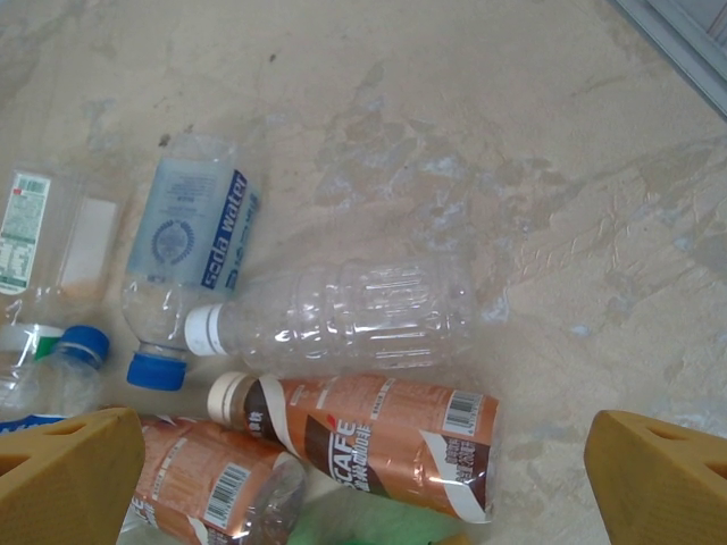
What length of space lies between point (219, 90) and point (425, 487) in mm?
324

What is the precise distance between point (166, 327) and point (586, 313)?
0.804ft

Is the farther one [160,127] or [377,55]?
[160,127]

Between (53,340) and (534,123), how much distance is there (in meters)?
0.351

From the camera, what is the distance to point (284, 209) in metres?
0.317

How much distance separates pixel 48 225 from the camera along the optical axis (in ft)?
0.940

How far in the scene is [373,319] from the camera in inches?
8.68

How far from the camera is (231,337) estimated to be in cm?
25.0

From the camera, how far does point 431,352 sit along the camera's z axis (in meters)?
0.219

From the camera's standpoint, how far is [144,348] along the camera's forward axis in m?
0.270

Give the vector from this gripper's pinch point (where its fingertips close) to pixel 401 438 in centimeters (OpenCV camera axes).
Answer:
(1.8, 4.3, 10.9)

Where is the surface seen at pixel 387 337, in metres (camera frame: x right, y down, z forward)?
(0.013, 0.033, 0.220)

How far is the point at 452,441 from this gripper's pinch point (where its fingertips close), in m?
0.116

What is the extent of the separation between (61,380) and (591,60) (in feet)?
1.284

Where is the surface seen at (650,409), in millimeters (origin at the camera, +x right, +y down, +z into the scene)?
(154, 74, 235)

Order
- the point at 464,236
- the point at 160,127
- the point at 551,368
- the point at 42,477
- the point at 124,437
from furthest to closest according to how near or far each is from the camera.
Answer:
the point at 160,127 > the point at 464,236 > the point at 551,368 > the point at 124,437 > the point at 42,477

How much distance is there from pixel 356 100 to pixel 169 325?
201mm

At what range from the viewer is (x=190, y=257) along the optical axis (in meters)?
0.263

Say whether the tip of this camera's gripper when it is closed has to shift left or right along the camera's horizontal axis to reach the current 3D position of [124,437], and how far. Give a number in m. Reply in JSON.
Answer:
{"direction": "left", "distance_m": 0.048}

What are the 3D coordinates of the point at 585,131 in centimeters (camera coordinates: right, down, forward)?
(14.2, -8.8, 28.1)

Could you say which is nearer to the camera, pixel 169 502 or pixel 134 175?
pixel 169 502

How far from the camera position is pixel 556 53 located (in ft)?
0.981

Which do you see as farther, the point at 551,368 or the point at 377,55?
the point at 377,55

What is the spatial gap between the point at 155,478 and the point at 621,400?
24.9 cm

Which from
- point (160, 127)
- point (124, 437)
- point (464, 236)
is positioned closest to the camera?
point (124, 437)

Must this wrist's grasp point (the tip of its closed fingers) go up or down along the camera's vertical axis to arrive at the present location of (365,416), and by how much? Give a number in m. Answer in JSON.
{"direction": "down", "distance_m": 0.036}

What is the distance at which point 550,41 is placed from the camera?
0.302 m
